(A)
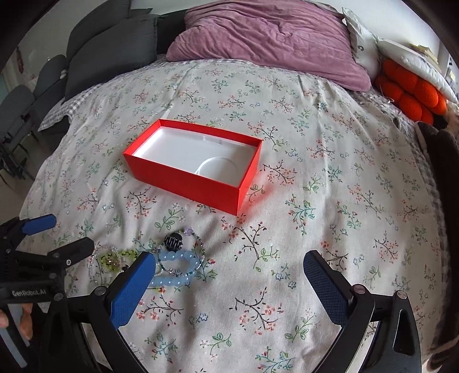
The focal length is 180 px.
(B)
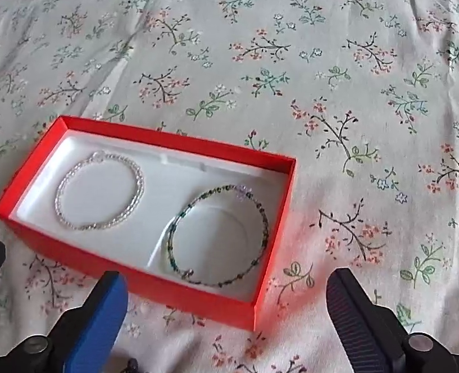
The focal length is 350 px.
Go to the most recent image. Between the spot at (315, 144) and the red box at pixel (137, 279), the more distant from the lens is the spot at (315, 144).
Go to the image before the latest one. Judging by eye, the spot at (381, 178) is 24.9 cm from the camera.
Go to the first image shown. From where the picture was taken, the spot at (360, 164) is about 26.9 cm away.
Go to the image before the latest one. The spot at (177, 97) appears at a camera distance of 35.6 cm.
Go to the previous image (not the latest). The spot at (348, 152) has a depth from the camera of 28.0 cm.
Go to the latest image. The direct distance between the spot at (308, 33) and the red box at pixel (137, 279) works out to 29.1 cm.
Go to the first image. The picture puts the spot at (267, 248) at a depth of 20.1 cm.
